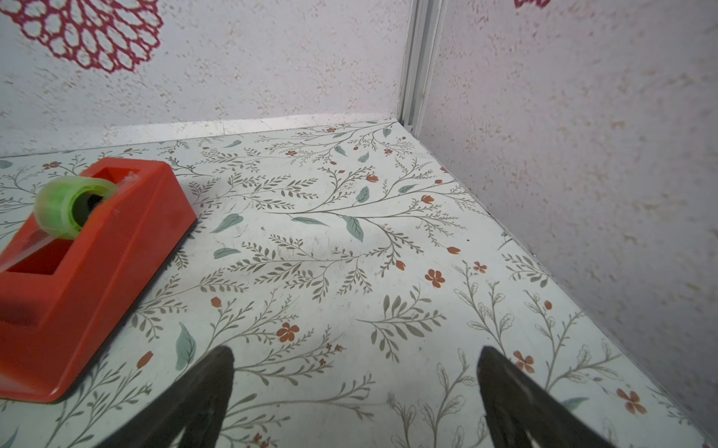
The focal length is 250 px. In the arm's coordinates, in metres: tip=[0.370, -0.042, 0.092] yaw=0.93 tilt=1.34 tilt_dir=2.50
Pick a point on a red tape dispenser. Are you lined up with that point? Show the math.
Red tape dispenser: at (77, 264)
Going straight down, the gripper lands at: (355, 427)
Error right in the image ≈ -0.172 m
Error up in the image ≈ 0.060 m
Image right, in the arm's axes = (cos(yaw), sin(yaw)) = (cos(0.93), sin(0.93)) = (0.598, 0.802)
Image up, in the arm's axes = (-sin(yaw), cos(yaw)) = (-0.802, 0.598)
Move = error right * image right + error up * image up = -0.172 * (0.598, 0.802) + 0.060 * (-0.802, 0.598) = (-0.151, -0.102) m
Target = tip + move = (0.370, -0.042) + (-0.151, -0.102) = (0.219, -0.144) m
Distance to move = sqrt((-0.151)^2 + (-0.102)^2) = 0.182 m
Lined up (within 0.02 m)? 0.182 >= 0.02, so no
